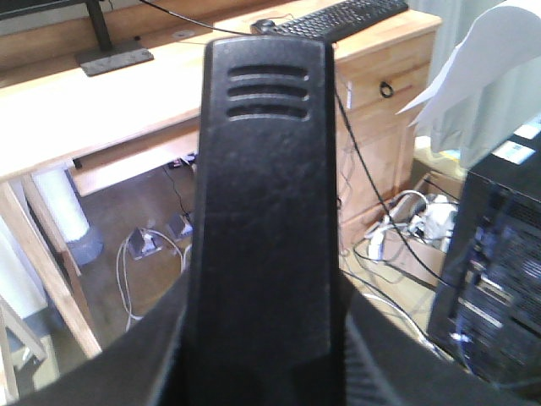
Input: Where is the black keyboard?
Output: The keyboard is on top of the wooden desk.
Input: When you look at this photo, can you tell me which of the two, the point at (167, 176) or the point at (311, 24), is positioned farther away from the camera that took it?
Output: The point at (167, 176).
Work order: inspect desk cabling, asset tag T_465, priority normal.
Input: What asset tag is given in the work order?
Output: T_465
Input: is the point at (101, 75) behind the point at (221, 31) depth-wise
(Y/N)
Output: N.
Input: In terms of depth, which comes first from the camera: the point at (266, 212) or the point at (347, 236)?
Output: The point at (266, 212).
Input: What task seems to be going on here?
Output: No clear task can be made out; the gripper is just in front of a desk area without plainly handling anything.
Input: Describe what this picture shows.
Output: A black gripper part fills the middle of the view, with a wooden desk holding a keyboard behind it, cables on the floor and a dark box-shaped object on the right.
